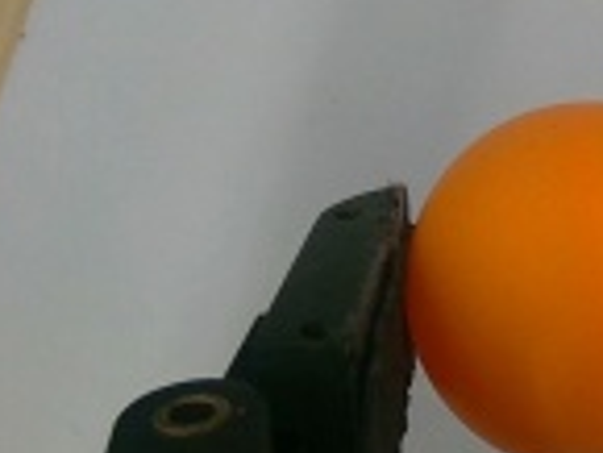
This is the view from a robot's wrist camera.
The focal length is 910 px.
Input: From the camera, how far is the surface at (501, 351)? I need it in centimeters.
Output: 7.9 centimeters
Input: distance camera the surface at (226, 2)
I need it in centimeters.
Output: 33.3 centimeters
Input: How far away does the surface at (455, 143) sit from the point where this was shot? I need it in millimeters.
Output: 282 millimeters
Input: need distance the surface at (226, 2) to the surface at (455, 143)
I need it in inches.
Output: 4.1 inches
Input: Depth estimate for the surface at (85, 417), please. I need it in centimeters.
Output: 32.9 centimeters
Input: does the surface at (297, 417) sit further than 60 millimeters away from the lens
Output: yes
